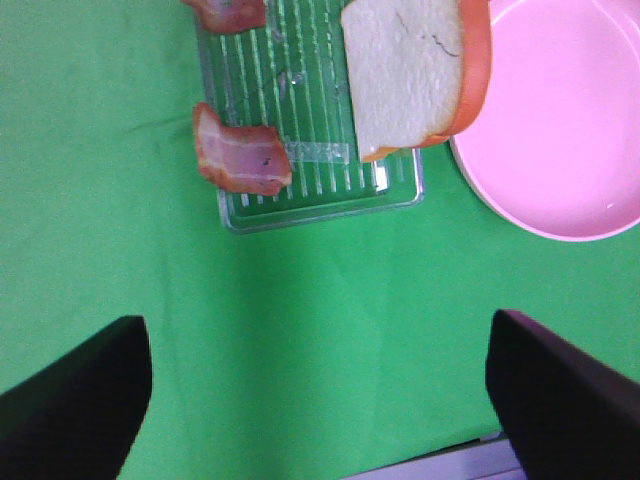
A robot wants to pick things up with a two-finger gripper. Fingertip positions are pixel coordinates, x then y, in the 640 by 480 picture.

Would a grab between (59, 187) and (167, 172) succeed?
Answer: No

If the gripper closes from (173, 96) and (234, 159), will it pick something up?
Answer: No

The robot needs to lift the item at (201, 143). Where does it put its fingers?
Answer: [[176, 150], [238, 142]]

